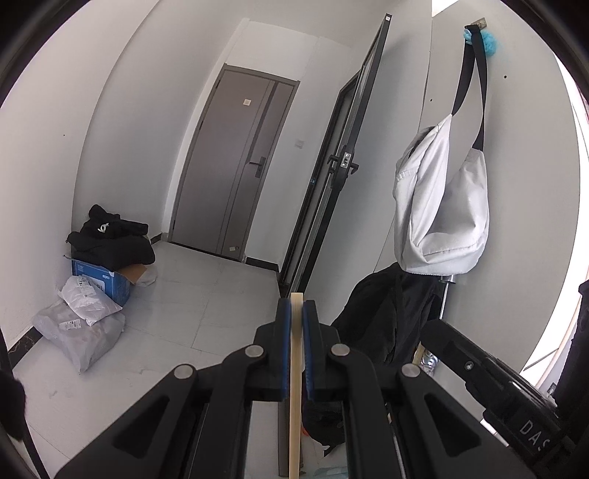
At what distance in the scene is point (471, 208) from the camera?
0.931 feet

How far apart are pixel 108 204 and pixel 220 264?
1.250 metres

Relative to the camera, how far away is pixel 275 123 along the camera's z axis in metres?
2.016

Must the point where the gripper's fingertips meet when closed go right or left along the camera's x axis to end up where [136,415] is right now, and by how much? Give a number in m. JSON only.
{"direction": "left", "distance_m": 0.046}

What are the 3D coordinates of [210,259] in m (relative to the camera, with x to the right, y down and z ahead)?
(-0.822, 0.083, 2.128)

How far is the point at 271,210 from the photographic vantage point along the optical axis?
2273mm

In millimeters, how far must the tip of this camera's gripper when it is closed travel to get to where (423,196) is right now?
294

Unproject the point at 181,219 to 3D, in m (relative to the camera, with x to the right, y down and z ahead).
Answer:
(-1.185, -0.334, 2.164)

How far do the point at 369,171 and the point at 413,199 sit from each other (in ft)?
1.908

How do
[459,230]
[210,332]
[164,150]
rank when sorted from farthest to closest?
1. [164,150]
2. [210,332]
3. [459,230]

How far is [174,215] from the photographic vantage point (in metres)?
2.121

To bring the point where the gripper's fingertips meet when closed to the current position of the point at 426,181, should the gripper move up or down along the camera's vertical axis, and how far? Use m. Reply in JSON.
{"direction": "up", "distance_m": 0.147}

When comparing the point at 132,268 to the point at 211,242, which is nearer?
the point at 132,268

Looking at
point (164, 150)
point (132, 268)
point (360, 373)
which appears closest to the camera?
point (360, 373)

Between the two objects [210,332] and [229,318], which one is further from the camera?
[229,318]

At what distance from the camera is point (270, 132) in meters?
2.037

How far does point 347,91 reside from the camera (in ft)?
5.366

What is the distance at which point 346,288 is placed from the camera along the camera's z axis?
81.4cm

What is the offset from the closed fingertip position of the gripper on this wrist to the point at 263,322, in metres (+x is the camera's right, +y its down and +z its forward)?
(-0.202, 0.422, 1.281)

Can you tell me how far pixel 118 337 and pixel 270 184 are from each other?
1.882 m

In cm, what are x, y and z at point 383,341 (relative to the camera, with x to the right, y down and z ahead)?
(14.7, 14.8, 33.4)

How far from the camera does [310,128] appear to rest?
6.765ft

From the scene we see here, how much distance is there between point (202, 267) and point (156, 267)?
43.8 centimetres

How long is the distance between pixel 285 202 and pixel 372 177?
1523 millimetres

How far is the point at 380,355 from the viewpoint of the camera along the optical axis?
330 mm

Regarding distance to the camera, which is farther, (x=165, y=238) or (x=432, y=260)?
(x=165, y=238)

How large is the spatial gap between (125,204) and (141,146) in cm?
42.2
